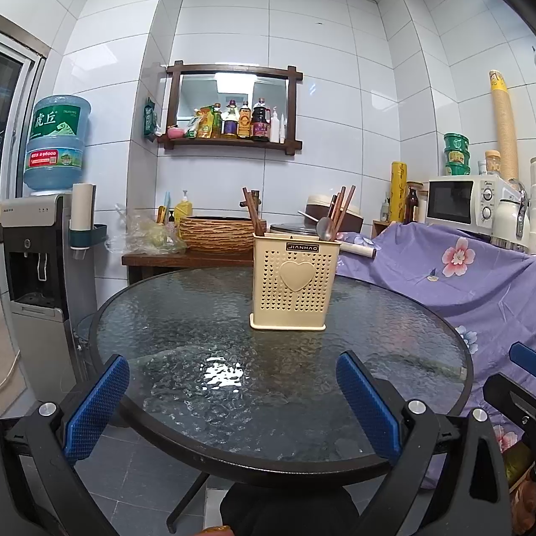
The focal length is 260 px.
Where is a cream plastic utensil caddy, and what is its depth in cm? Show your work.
Location: (293, 287)
Endpoints: (253, 280), (332, 284)
Apparent size = √((332 − 253)² + (284 − 280)²) = 79 px
True size ≈ 13.2 cm
Distance = focal length × true size / apparent size = 260 × 13.2 / 79 = 43.4 cm
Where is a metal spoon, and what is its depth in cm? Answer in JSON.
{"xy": [327, 229], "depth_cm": 42.2}
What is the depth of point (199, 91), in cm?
118.9
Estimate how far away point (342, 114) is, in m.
1.21
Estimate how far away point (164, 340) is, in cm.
38.3
